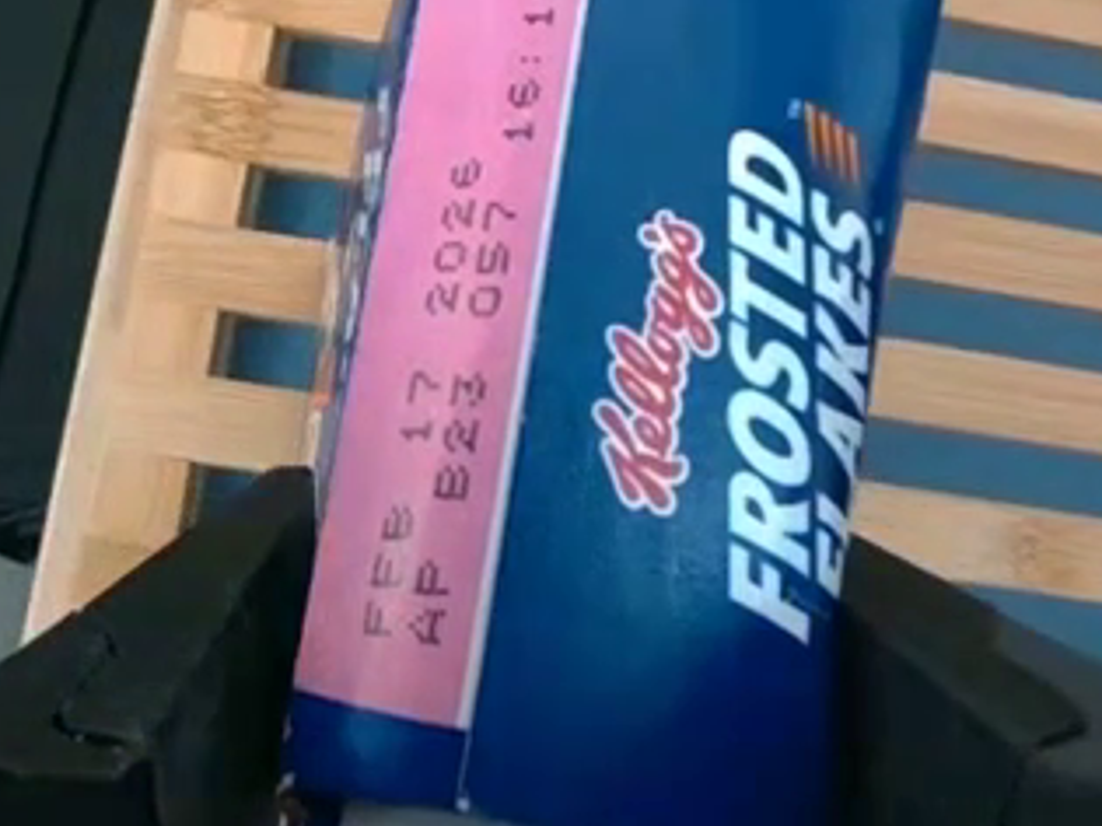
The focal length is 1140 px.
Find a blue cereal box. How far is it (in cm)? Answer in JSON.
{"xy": [645, 113], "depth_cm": 8.1}
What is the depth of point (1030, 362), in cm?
21.0
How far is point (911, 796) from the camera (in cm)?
6.8
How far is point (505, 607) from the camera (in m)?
0.07
